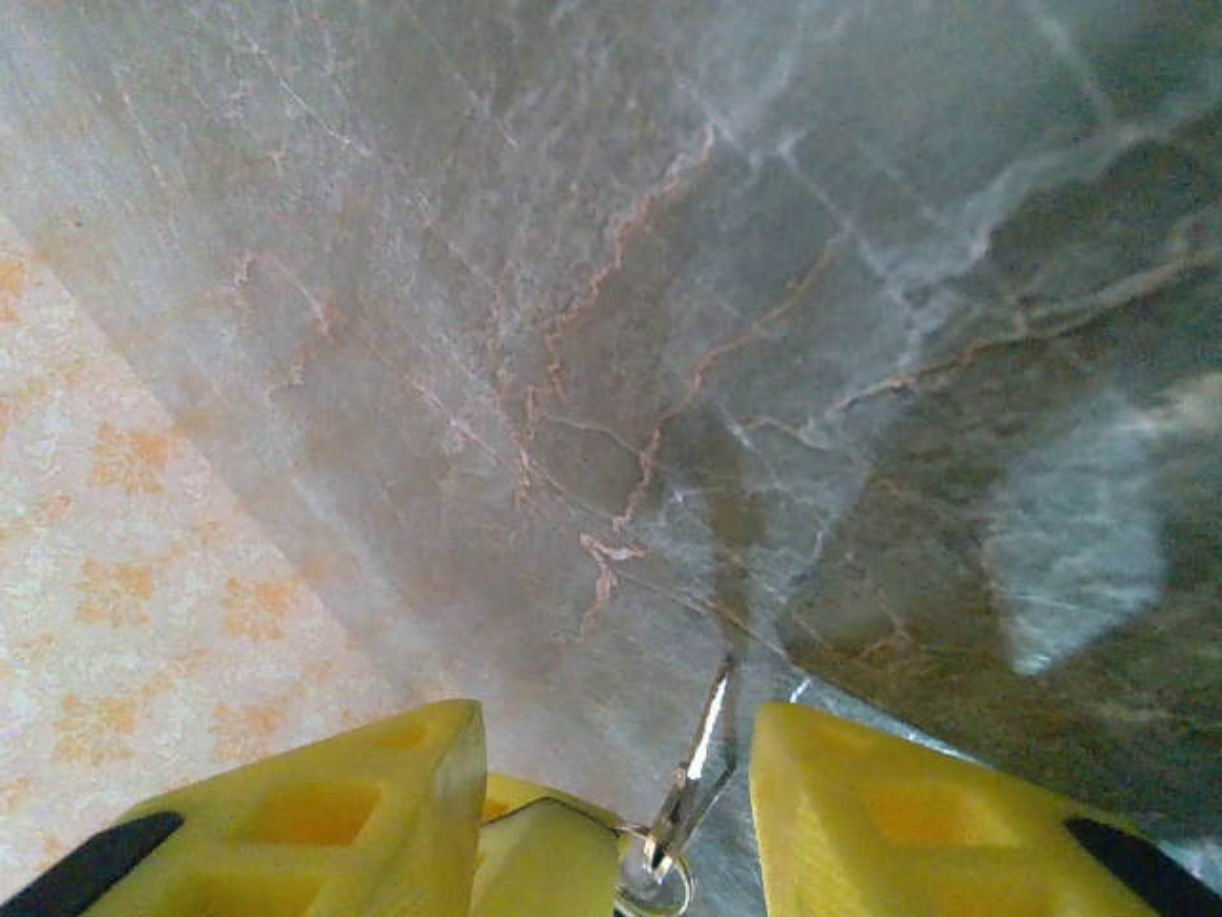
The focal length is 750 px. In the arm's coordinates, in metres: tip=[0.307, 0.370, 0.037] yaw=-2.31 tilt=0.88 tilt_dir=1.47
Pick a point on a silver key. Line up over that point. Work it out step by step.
Silver key: pixel (703, 755)
Where the gripper would land: (706, 643)
Offset right in the image ≈ 0.008 m
Offset up in the image ≈ -0.019 m
Image right, in the arm's axes = (cos(yaw), sin(yaw)) = (cos(-2.31), sin(-2.31)) = (-0.674, -0.739)
Image up, in the arm's axes = (-sin(yaw), cos(yaw)) = (0.739, -0.674)
Move = offset right × image right + offset up × image up = 0.008 × (-0.674, -0.739) + (-0.019) × (0.739, -0.674) = (-0.019, 0.007) m
New position = tip + move = (0.307, 0.370) + (-0.019, 0.007) = (0.288, 0.377) m
Distance to move = √((-0.019)² + 0.007²) = 0.02025 m
Already lined up (within 0.02 m)? 0.02025 ≥ 0.02, so no
